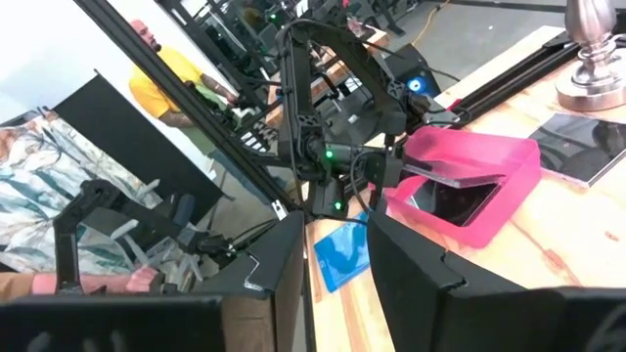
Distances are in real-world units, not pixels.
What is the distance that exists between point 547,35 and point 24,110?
11.739 feet

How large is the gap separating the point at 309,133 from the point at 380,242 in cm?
41.3

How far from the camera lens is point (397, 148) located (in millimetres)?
546

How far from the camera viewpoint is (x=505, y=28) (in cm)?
252.9

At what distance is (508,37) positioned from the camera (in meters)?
2.41

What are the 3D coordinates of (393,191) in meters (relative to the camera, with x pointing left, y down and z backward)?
(-0.176, 0.037, -0.683)

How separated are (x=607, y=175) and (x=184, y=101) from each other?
71.4 cm

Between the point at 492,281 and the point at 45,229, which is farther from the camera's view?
the point at 45,229

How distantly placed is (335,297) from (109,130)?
3.10 meters

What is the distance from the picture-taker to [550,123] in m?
0.56

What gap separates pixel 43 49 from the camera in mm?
2741

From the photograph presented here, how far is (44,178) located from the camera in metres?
2.37

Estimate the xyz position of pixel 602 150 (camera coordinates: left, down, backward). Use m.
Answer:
(-0.435, -0.035, -0.471)

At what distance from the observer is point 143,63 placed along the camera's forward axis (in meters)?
0.60

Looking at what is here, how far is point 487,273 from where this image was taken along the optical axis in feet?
0.21

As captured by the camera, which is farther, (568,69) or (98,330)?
(568,69)

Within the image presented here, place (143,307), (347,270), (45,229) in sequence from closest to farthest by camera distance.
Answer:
(143,307) → (347,270) → (45,229)
